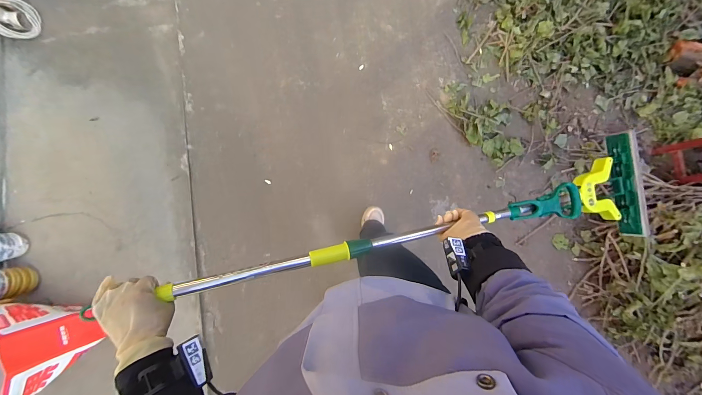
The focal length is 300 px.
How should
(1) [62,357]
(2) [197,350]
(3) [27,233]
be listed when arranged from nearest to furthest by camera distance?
1. (2) [197,350]
2. (1) [62,357]
3. (3) [27,233]

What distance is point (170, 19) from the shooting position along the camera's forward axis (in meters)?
1.518

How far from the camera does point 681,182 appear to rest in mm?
1376

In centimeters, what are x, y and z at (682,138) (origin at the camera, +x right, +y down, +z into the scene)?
(158.8, -28.2, 144.2)

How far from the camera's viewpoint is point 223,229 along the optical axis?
4.717ft

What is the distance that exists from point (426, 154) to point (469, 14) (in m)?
0.730

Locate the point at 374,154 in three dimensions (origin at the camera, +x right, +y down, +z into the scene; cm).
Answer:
(11.4, -20.6, 144.8)

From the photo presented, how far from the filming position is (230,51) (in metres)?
1.483

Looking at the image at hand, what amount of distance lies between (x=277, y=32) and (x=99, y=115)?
0.958 meters

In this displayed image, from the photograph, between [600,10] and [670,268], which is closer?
[670,268]

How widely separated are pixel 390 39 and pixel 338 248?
1.284 metres

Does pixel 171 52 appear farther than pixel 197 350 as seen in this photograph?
Yes

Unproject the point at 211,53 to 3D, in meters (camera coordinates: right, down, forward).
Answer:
(-0.691, -0.711, 1.493)

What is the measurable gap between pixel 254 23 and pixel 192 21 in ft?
1.046

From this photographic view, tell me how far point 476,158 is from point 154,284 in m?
1.378

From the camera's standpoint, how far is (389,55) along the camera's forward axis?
148.9 cm

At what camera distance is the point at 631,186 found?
31.28 inches

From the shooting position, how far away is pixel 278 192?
144.9cm

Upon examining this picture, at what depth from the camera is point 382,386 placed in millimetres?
214

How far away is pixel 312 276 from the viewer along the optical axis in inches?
55.55

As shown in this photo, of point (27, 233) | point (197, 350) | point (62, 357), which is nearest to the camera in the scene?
point (197, 350)

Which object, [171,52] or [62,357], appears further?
[171,52]

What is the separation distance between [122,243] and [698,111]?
9.240 ft
